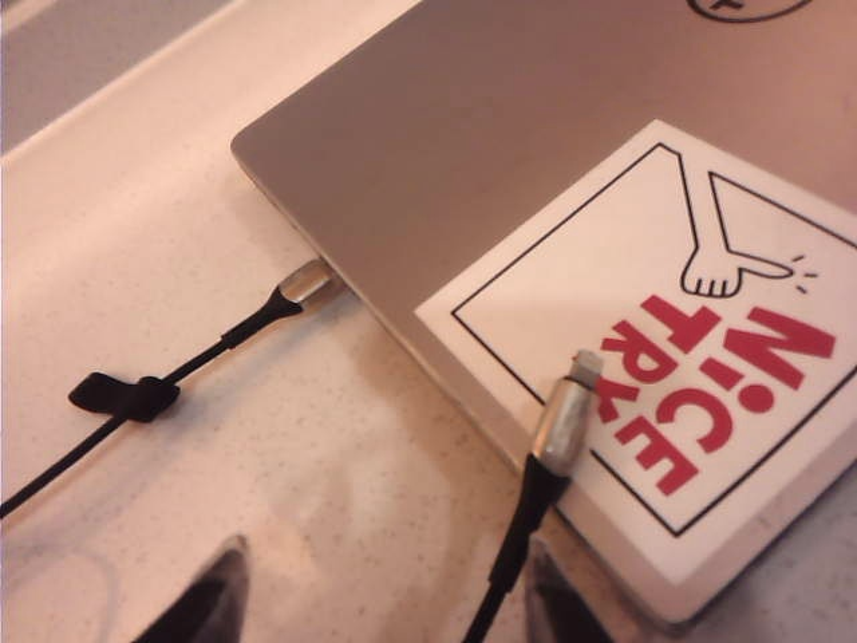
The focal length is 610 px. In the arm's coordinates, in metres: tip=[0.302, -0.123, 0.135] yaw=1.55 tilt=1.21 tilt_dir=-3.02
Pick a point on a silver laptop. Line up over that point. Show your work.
Silver laptop: pixel (442, 137)
Where the gripper would land: (456, 622)
Gap right in the picture ≈ 0.000 m
Gap up in the picture ≈ 0.147 m
Picture right, in the arm's axes = (cos(yaw), sin(yaw)) = (cos(1.55), sin(1.55)) = (0.021, 1.000)
Picture up, in the arm's axes = (-sin(yaw), cos(yaw)) = (-1.000, 0.021)
Move = gap right × picture right + gap up × picture up = 0.000 × (0.021, 1.000) + 0.147 × (-1.000, 0.021) = (-0.147, 0.003) m
Target = tip + move = (0.302, -0.123) + (-0.147, 0.003) = (0.155, -0.120) m
Length of the move = √((-0.147)² + 0.003²) = 0.147 m
Lined up to begin with (within 0.02 m)? 0.147 ≥ 0.02, so no
